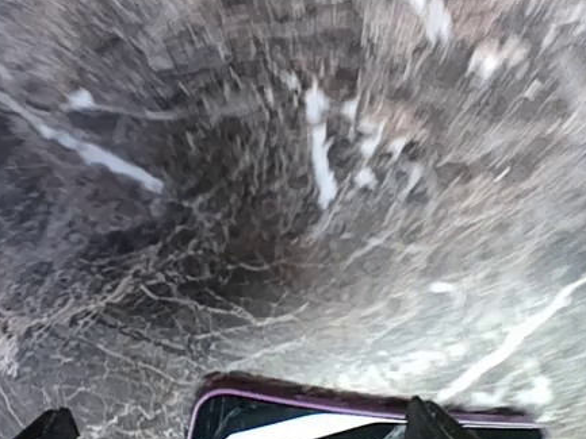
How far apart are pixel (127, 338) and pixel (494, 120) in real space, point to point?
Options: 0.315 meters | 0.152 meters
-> 0.152 meters
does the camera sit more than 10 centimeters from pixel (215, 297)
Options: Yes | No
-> Yes
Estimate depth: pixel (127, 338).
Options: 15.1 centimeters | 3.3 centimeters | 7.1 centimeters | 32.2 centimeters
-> 15.1 centimeters
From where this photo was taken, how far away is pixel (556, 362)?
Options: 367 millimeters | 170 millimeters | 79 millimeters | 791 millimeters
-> 170 millimeters
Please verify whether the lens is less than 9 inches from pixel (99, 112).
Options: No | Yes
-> Yes
